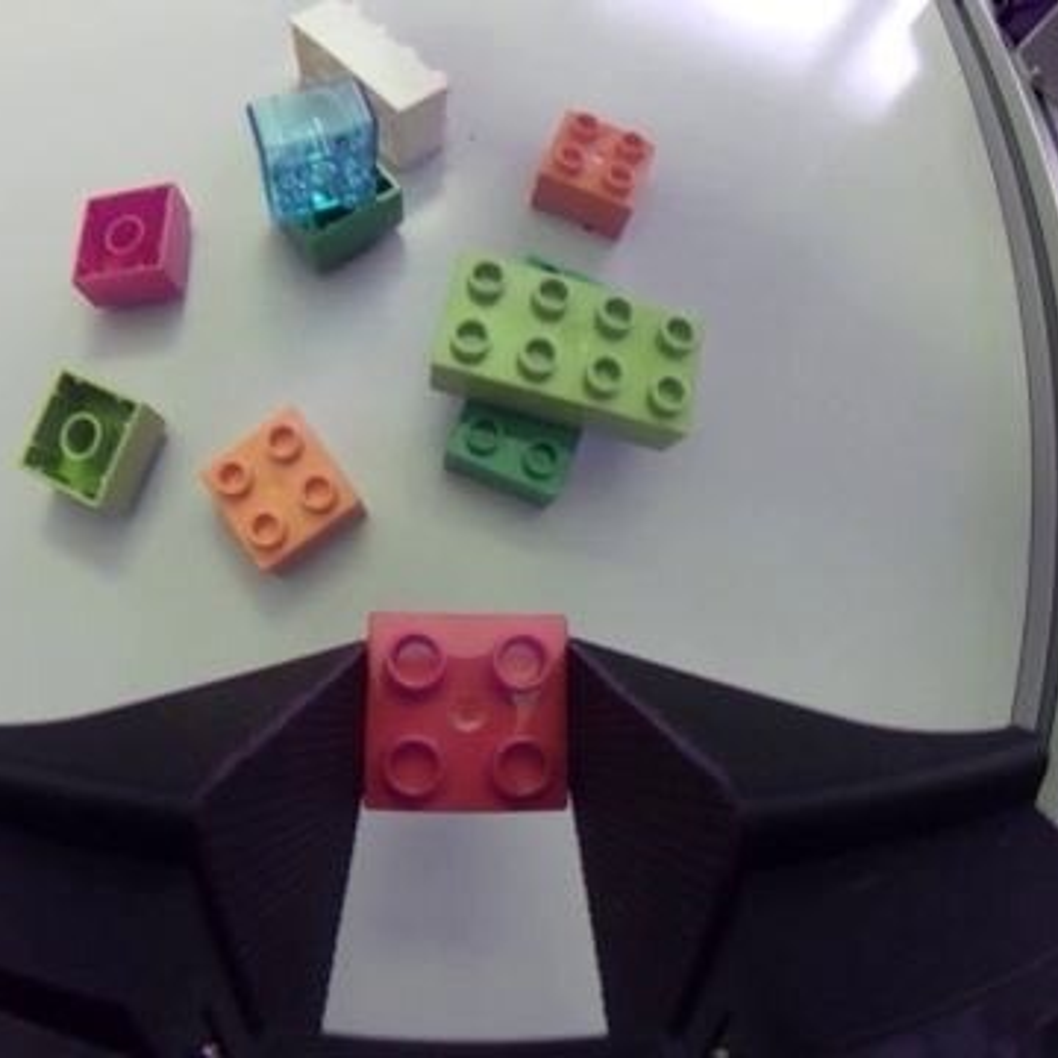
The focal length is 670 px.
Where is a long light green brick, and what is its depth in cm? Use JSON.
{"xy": [568, 351], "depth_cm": 15.3}
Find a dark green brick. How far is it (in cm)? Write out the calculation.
Pixel: (515, 451)
Opposite edges: (449, 431), (569, 471)
Size in pixels = √((569 - 449)² + (471 - 431)²) = 126 px
Real size ≈ 3.2 cm
Depth = focal length × real size / size in pixels = 670 × 3.2 / 126 = 17.0 cm
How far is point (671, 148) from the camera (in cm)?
21.5
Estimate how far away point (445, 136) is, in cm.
20.9
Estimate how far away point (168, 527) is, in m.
0.180
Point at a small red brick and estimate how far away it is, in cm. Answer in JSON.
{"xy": [468, 706], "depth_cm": 9.0}
